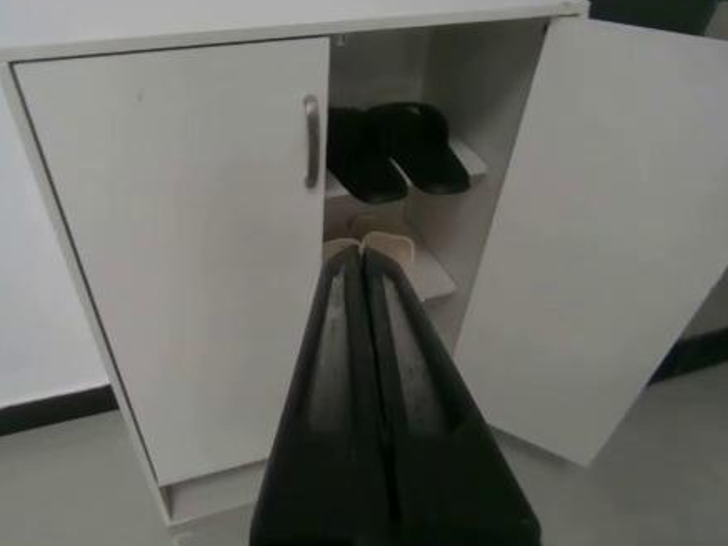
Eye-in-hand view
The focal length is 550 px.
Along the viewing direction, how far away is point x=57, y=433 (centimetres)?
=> 87.4cm
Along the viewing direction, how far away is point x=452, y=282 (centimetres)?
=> 77.5cm
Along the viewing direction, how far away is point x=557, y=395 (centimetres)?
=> 73.0cm
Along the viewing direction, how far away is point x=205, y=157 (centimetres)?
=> 42.8cm
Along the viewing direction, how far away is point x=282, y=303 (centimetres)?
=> 56.8cm
